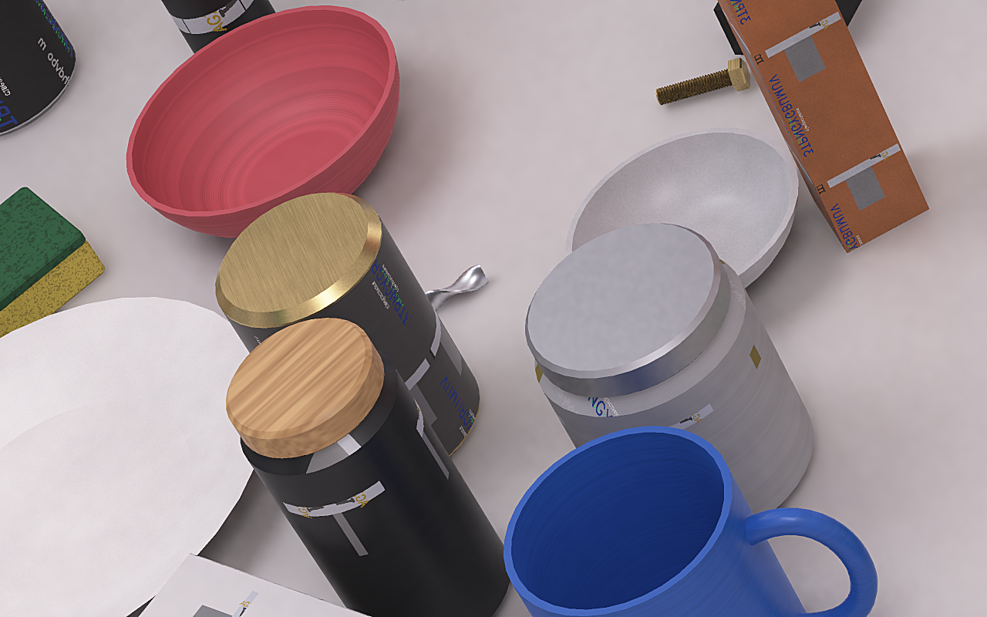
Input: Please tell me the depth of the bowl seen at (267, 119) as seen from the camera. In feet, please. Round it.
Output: 6 feet
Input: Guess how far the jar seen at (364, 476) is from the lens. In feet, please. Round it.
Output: 4 feet
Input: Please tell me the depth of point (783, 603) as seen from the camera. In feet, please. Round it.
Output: 4 feet
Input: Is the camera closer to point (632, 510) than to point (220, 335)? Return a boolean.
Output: true
